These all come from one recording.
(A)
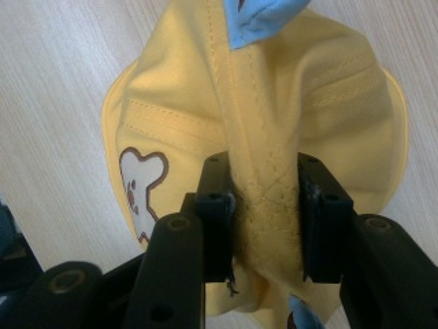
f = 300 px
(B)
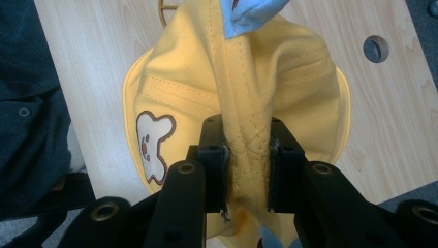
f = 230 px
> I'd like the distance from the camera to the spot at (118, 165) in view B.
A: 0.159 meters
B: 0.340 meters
B: 0.340 meters
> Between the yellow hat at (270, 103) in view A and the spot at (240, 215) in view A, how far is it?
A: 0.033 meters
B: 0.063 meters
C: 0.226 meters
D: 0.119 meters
A: 0.033 meters
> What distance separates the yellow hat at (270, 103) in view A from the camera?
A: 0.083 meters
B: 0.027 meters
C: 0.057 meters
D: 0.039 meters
A: 0.083 meters
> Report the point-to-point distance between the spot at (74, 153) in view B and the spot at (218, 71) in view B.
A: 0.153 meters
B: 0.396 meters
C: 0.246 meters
B: 0.396 meters
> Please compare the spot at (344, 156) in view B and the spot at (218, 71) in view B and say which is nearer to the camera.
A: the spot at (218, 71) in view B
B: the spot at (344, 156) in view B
A: the spot at (218, 71) in view B
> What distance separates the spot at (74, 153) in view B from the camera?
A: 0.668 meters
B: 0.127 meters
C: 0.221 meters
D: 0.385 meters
D: 0.385 meters
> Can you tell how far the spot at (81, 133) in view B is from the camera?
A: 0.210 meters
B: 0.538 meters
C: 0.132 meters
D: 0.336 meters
D: 0.336 meters
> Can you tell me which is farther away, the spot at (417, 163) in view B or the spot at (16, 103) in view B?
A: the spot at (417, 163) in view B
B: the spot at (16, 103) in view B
A: the spot at (417, 163) in view B
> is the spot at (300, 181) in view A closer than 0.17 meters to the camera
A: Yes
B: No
A: Yes
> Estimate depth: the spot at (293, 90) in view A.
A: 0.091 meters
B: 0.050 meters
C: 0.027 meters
A: 0.091 meters
